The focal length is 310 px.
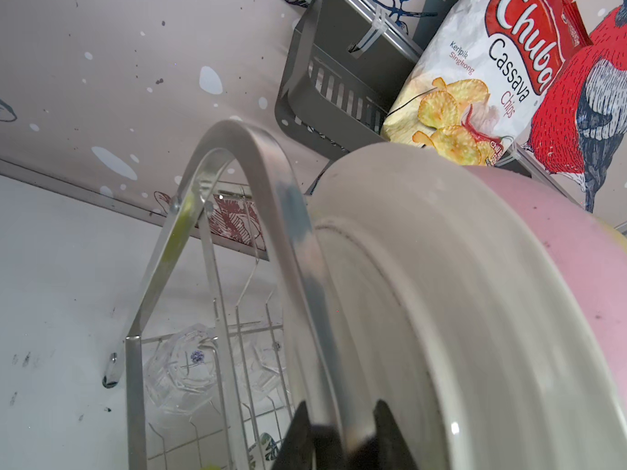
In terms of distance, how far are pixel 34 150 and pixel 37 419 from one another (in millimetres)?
338

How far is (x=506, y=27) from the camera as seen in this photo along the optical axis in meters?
0.290

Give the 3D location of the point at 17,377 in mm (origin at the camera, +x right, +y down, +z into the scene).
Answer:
(-312, 142, 354)

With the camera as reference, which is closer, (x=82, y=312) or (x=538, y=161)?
(x=82, y=312)

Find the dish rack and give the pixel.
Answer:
(265, 162)

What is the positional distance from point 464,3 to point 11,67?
0.515 meters

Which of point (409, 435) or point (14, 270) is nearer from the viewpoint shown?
point (409, 435)

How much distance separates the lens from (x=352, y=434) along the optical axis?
7.5cm

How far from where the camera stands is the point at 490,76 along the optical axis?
30.6cm

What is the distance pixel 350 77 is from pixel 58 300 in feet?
1.441

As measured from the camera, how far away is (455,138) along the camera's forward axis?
1.094ft

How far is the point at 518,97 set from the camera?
0.332 metres

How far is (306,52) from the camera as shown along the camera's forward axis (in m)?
0.266

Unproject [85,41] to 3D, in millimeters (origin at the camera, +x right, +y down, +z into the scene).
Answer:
(-260, -209, 381)

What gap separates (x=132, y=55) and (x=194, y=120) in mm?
94

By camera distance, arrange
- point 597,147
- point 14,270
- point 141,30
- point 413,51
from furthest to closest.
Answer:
point 597,147 > point 14,270 > point 141,30 > point 413,51

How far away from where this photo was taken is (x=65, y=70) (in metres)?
0.403

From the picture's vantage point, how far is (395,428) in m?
0.078
